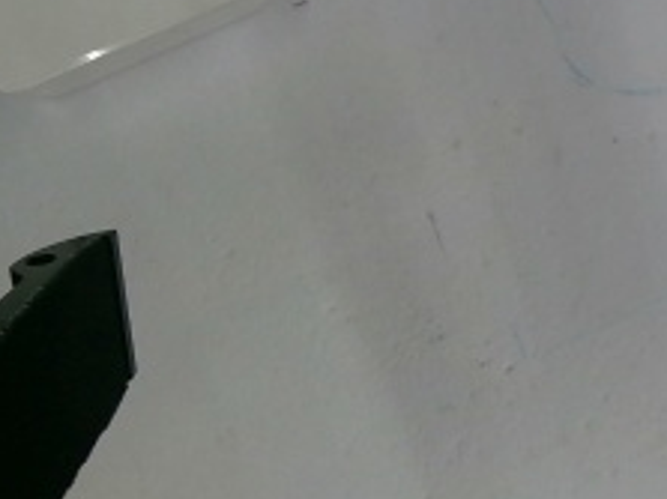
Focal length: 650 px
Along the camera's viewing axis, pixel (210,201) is 22.3 cm out.
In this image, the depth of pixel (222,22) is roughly 19.7 cm.
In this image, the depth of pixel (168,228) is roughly 22.4 cm.
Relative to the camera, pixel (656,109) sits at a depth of 22.0 cm.
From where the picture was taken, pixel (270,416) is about 23.9 cm away.
